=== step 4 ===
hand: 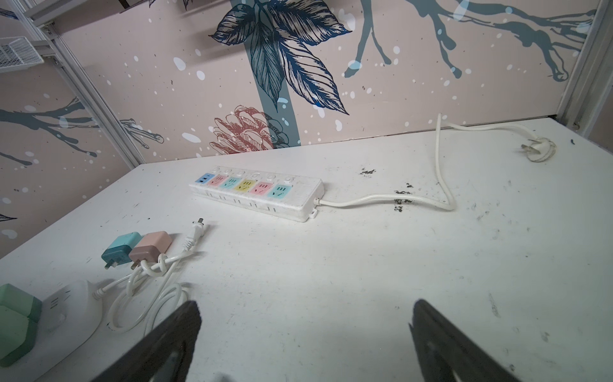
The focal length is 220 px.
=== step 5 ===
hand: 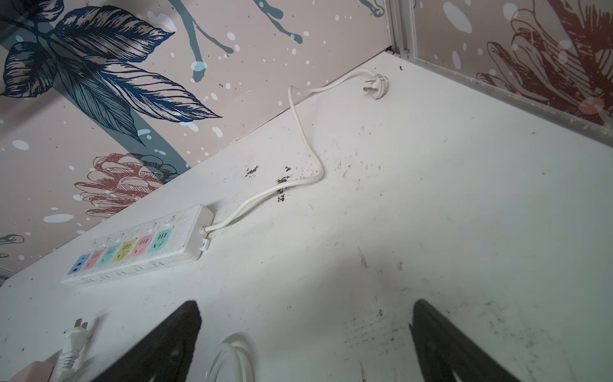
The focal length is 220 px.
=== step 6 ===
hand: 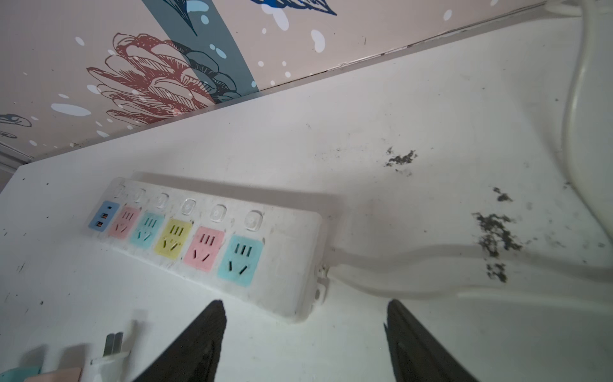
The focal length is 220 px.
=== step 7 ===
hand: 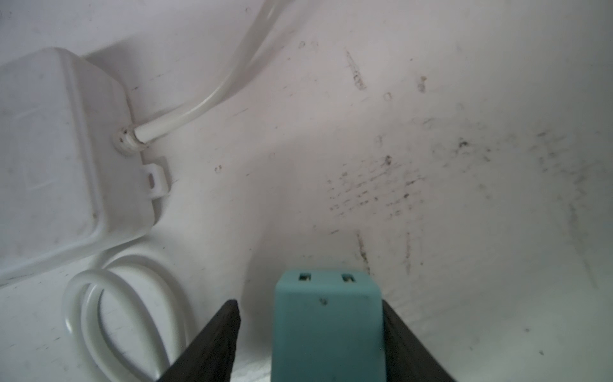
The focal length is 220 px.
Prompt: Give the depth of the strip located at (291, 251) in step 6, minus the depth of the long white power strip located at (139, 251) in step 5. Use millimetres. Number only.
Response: -156

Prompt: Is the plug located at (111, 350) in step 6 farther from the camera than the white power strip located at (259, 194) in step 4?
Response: no

